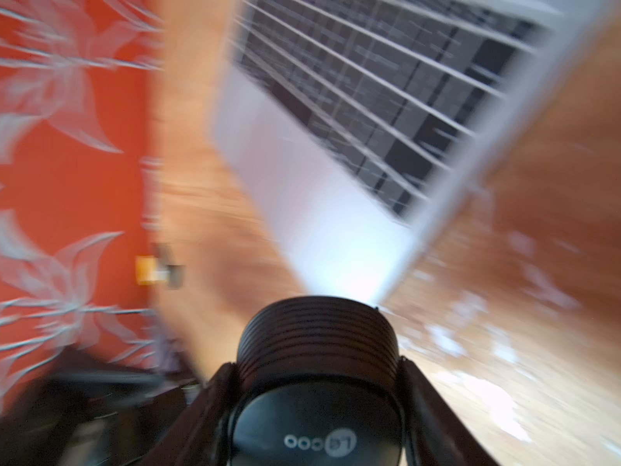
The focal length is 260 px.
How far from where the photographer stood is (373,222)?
0.576 ft

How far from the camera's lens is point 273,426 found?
76 mm

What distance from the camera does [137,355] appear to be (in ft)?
2.174

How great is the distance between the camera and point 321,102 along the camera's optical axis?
209mm

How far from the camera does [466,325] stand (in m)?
0.142

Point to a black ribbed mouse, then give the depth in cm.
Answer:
(316, 334), 8.0 cm

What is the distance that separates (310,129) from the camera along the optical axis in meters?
0.220

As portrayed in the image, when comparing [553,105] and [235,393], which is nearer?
[235,393]

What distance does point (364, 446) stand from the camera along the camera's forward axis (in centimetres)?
7.6

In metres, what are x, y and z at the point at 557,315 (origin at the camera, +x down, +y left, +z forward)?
(0.035, -0.112, 0.114)

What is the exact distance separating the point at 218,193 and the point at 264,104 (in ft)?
0.507

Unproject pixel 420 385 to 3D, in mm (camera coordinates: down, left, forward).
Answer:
(44, -34, 80)

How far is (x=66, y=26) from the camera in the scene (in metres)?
0.495

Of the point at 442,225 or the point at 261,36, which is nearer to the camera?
the point at 442,225

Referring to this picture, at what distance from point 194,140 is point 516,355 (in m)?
0.484

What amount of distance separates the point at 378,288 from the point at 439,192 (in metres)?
0.069

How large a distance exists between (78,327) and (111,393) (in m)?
0.500

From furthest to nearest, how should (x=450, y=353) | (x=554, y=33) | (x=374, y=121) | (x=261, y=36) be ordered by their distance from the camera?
1. (x=261, y=36)
2. (x=374, y=121)
3. (x=450, y=353)
4. (x=554, y=33)
